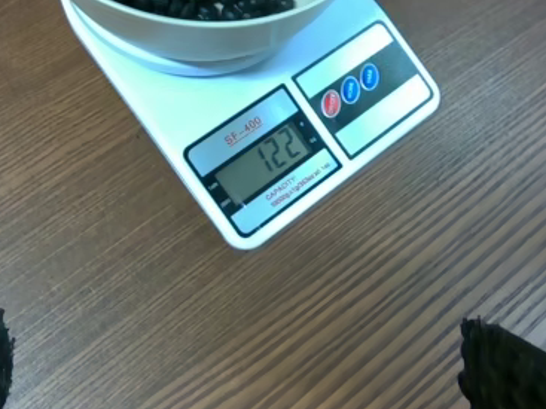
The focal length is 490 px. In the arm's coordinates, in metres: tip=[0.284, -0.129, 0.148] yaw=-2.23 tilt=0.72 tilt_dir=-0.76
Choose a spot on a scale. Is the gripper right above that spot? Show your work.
Scale: pixel (374, 106)
Going straight down, the gripper lands at: (218, 318)
Gap right in the image ≈ 0.084 m
Gap up in the image ≈ 0.115 m
Image right, in the arm's axes = (cos(yaw), sin(yaw)) = (cos(-2.23), sin(-2.23)) = (-0.612, -0.790)
Image up, in the arm's axes = (-sin(yaw), cos(yaw)) = (0.790, -0.612)
Move = gap right * image right + gap up * image up = 0.084 * (-0.612, -0.790) + 0.115 * (0.790, -0.612) = (0.039, -0.137) m
New position = tip + move = (0.284, -0.129) + (0.039, -0.137) = (0.323, -0.266) m
Length of the move = sqrt(0.039^2 + (-0.137)^2) = 0.142 m
Lined up (within 0.02 m)? 0.142 >= 0.02, so no
